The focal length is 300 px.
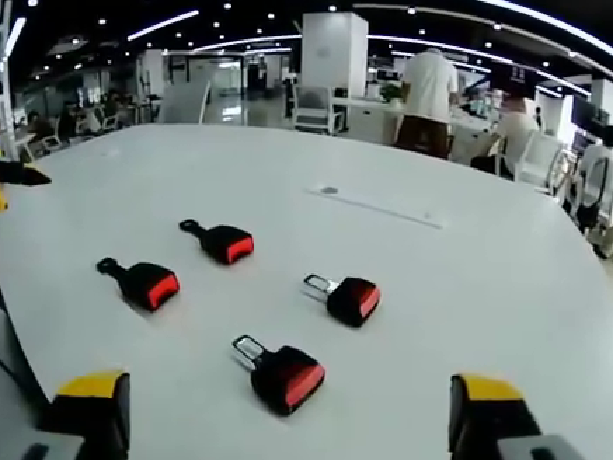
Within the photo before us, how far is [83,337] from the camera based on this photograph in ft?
0.791

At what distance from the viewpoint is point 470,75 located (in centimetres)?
497.6

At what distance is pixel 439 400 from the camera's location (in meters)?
0.217

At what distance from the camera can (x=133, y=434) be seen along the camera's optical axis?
16.5 cm

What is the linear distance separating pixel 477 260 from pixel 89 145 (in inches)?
66.56

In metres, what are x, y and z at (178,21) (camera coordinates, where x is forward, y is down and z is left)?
(4.943, -4.741, 2.680)

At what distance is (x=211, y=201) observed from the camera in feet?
1.848

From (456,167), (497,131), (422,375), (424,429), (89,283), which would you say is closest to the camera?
(424,429)

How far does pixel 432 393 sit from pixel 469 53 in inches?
275.81

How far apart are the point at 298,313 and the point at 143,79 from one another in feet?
23.510

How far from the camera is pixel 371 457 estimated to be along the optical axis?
0.567 ft

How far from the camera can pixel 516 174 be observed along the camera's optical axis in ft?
6.698

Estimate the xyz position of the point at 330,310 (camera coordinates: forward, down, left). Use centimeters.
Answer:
(31.1, 8.7, -2.7)

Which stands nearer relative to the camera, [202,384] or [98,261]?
[202,384]

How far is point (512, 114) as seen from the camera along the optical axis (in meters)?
1.995

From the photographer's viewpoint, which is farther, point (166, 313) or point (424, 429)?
point (166, 313)

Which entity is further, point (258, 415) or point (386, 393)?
point (386, 393)

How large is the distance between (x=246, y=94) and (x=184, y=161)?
6.029 metres

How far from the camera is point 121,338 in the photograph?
251 millimetres

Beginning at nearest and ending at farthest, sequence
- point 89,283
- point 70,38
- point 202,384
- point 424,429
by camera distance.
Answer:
1. point 424,429
2. point 202,384
3. point 89,283
4. point 70,38

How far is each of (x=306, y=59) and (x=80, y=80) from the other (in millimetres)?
4960

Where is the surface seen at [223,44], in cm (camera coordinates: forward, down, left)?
(596.8, -456.9, 187.8)

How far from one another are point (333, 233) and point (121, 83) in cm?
722.6
